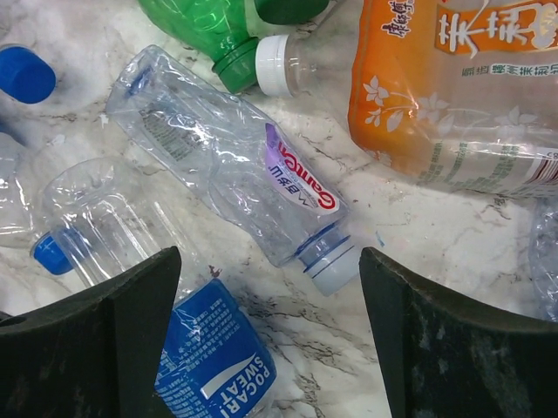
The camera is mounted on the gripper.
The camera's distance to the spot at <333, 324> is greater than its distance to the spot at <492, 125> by ten centimetres.
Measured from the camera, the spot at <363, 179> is twenty-one centimetres away.
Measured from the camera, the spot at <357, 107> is fourteen centimetres away.
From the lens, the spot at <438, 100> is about thirteen centimetres away.
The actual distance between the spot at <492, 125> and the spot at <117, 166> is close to twenty-three centimetres.
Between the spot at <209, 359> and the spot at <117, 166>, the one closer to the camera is the spot at <209, 359>.
